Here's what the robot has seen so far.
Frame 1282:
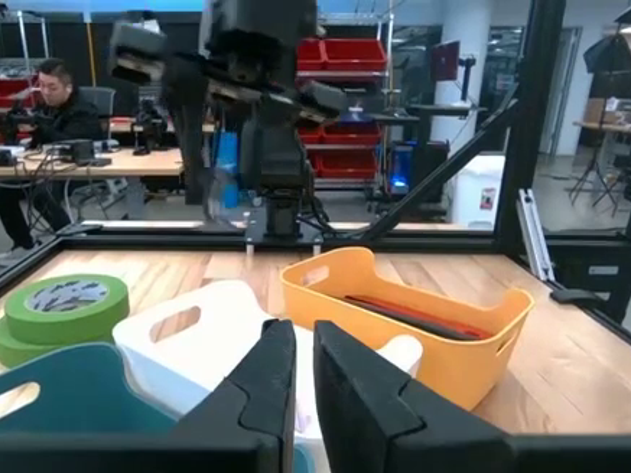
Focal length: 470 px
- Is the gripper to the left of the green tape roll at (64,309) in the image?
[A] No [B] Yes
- A
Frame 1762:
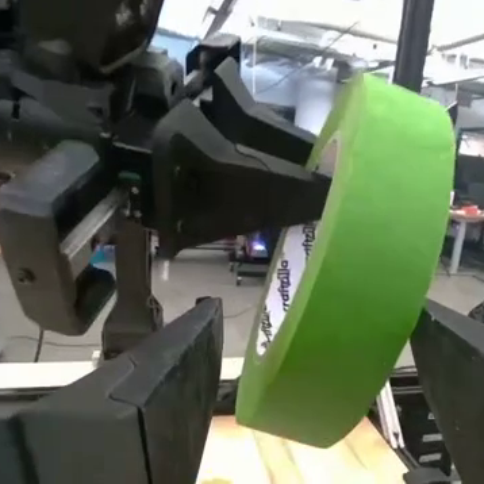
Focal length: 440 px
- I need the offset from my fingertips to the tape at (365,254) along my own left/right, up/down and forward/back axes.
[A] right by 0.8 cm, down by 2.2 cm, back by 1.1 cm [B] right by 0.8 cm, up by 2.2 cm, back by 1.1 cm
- B
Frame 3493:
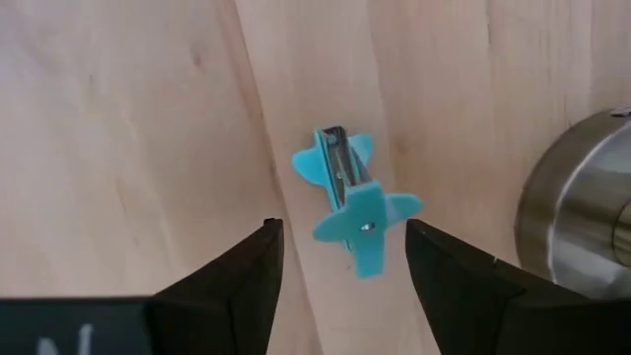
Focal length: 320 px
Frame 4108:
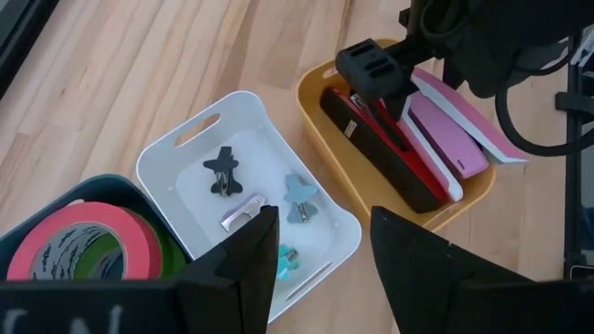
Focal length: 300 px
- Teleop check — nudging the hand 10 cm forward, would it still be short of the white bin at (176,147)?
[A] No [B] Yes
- B
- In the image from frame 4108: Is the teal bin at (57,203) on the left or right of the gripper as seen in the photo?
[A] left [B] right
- A
